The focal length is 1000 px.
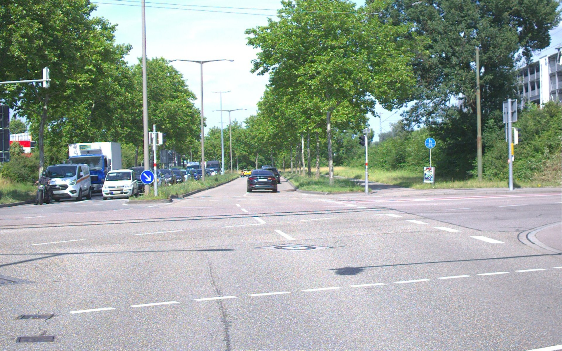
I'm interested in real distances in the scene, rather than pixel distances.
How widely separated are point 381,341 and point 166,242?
408 inches

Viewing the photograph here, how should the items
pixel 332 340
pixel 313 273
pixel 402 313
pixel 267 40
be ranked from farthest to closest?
pixel 267 40
pixel 313 273
pixel 402 313
pixel 332 340

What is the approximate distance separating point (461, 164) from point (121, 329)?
6814cm

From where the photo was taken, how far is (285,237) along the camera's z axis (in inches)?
760

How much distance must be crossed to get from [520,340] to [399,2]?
52067 mm

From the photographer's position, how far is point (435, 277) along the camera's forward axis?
12673mm

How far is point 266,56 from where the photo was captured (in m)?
59.3

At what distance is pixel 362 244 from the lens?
58.1 feet

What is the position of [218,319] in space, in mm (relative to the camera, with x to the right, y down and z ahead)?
(-567, 1372, 9374)

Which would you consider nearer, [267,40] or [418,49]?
[267,40]

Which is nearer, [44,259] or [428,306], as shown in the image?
[428,306]

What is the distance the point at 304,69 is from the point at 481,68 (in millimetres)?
13918

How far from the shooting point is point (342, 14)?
187 feet

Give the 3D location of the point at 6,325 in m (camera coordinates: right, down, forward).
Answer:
(-2.48, 1.39, 9.13)

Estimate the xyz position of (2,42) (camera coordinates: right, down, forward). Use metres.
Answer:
(-12.99, -6.06, 47.09)

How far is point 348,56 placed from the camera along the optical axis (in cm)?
5543

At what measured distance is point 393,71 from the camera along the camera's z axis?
57.7m

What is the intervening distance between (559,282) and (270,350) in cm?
549

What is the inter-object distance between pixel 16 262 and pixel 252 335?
7.24 meters

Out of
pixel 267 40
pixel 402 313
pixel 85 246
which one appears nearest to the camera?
pixel 402 313

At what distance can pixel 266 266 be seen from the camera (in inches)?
549

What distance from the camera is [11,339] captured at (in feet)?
27.8

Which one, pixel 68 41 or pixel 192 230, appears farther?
pixel 68 41
